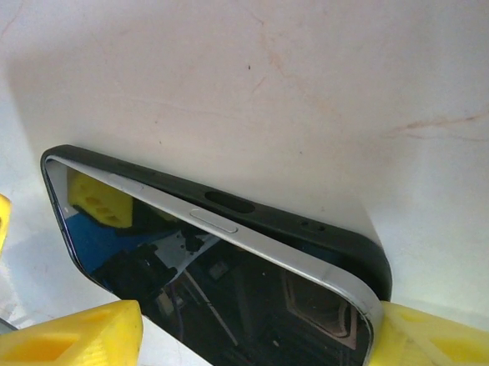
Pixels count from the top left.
### Where do I need to move, side to side and up and down, to be pointing at the black phone case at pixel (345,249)? No need to be exact. Don't use digits.
twenty-four millimetres right / twenty-two millimetres up

### Find the distance between the black phone case and the camera. No need to be exact. Don't use digits.
eighty-six millimetres

